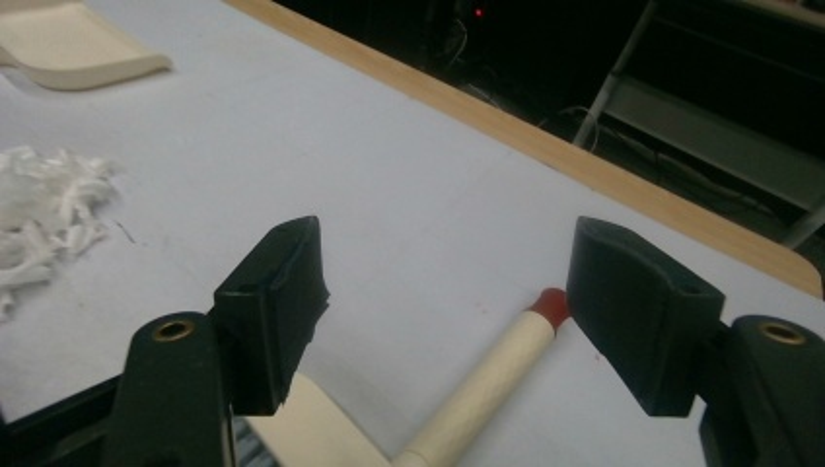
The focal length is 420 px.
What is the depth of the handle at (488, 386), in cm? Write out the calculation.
True size ≈ 2.2 cm
Edge pixels: (471, 372), (505, 401)
Apparent size = √((505 − 471)² + (401 − 372)²) = 45 px
Distance from the camera = focal length × true size ÷ apparent size = 420 × 2.2 ÷ 45 = 20.5 cm
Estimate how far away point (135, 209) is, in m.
0.266
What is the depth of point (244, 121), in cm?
35.5
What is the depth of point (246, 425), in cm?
17.6
